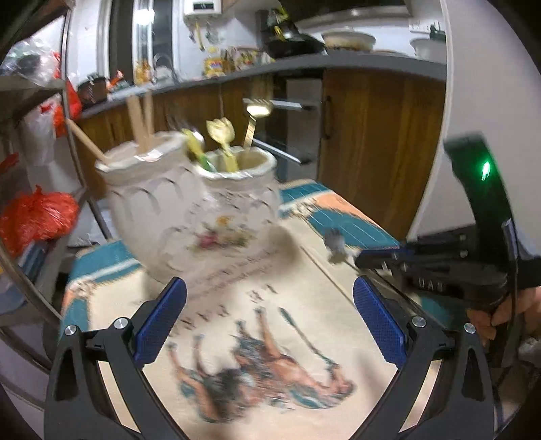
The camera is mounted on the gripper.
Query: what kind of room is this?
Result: it looks like a kitchen, with a counter and cabinets in the background.
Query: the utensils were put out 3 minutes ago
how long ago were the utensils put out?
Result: they were put out 3 minutes ago.
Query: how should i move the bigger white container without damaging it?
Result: hold it upright with both hands
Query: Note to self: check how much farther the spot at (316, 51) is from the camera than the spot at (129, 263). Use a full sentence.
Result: The spot at (316, 51) is more remote from the camera than the spot at (129, 263) by 61.6 centimetres.
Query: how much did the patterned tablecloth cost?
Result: i can't tell its price from the photo.
